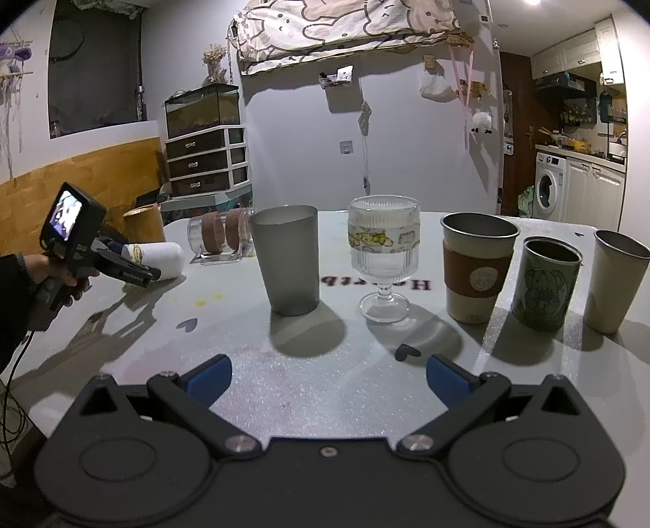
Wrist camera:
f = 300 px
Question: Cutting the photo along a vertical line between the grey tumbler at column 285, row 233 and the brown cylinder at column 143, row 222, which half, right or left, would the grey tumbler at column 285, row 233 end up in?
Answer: right

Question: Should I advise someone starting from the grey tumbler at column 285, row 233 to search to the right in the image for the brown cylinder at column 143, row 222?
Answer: no

